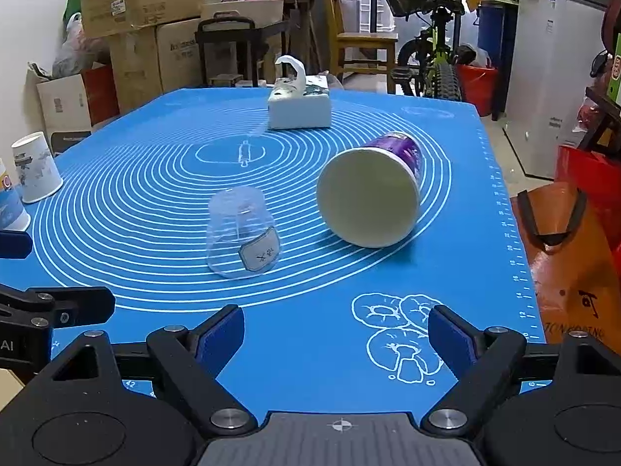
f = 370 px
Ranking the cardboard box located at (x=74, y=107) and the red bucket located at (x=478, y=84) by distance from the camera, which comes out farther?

red bucket

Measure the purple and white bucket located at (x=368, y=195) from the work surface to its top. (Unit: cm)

8

